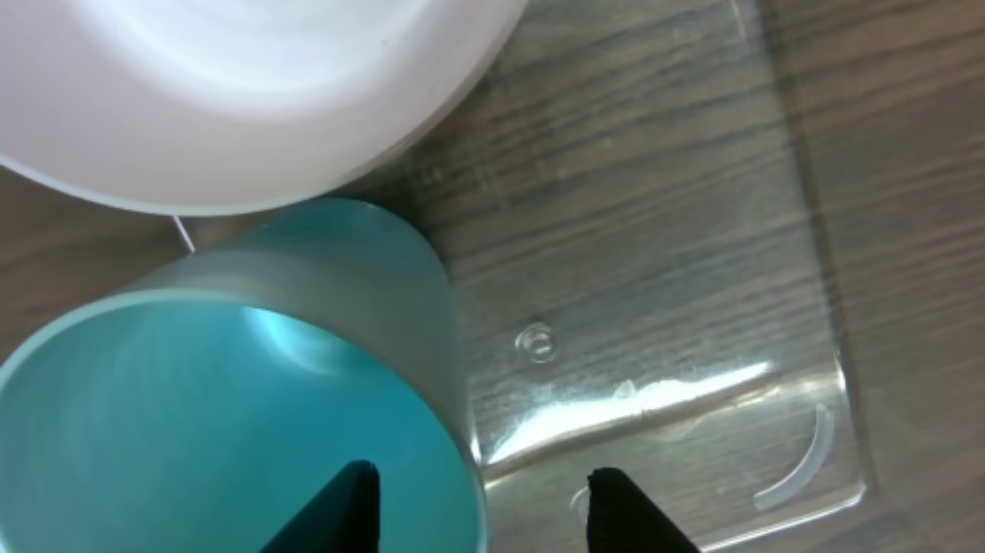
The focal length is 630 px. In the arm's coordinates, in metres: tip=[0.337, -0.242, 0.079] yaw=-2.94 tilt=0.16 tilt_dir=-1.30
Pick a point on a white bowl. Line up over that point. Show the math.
White bowl: pixel (187, 63)
Spot straight below the gripper: (489, 298)
Gap right in the image: about -0.065 m
Gap up in the image: about 0.062 m
Image right, in the arm's axes = (cos(yaw), sin(yaw)) = (cos(-2.94), sin(-2.94)) = (-0.980, -0.200)
Image up, in the arm's axes = (-sin(yaw), cos(yaw)) = (0.200, -0.980)
Move = gap right * image right + gap up * image up = -0.065 * (-0.980, -0.200) + 0.062 * (0.200, -0.980) = (0.076, -0.048) m
Goal = tip + move = (0.337, -0.242) + (0.076, -0.048) = (0.413, -0.290) m
Distance to move = sqrt(0.076^2 + (-0.048)^2) = 0.090 m
Lined up already (within 0.02 m)? 0.090 >= 0.02, so no
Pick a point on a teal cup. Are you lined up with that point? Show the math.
Teal cup: pixel (187, 402)
Spot straight below the gripper: (489, 298)
Gap right in the image: about -0.070 m
Gap up in the image: about -0.013 m
Image right, in the arm's axes = (cos(yaw), sin(yaw)) = (cos(-2.94), sin(-2.94)) = (-0.980, -0.200)
Image up, in the arm's axes = (-sin(yaw), cos(yaw)) = (0.200, -0.980)
Move = gap right * image right + gap up * image up = -0.070 * (-0.980, -0.200) + (-0.013) * (0.200, -0.980) = (0.066, 0.027) m
Goal = tip + move = (0.337, -0.242) + (0.066, 0.027) = (0.403, -0.215) m
Distance to move = sqrt(0.066^2 + 0.027^2) = 0.071 m
Lined up (within 0.02 m)? 0.071 >= 0.02, so no
